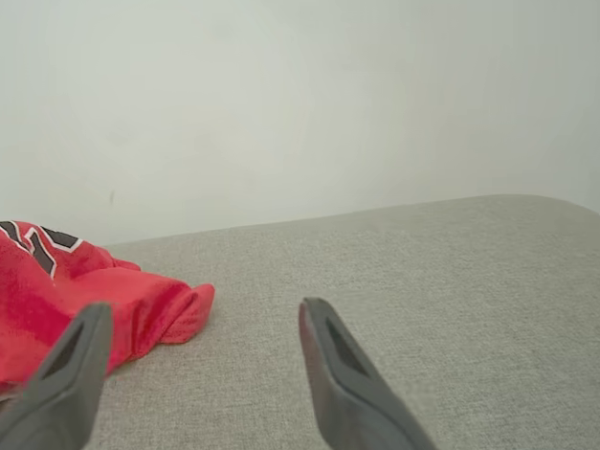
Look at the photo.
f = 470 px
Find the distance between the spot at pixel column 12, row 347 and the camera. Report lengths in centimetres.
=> It's roughly 19.0 cm from the lens.
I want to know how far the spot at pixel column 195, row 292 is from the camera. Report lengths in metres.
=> It's roughly 0.272 m from the lens.
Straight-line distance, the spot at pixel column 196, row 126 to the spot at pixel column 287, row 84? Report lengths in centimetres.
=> That's roughly 11.6 cm.
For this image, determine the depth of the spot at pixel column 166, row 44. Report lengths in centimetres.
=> Roughly 53.8 cm from the viewpoint.
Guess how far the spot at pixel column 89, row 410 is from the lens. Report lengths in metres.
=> About 0.080 m.
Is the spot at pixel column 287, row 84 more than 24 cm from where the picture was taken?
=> yes
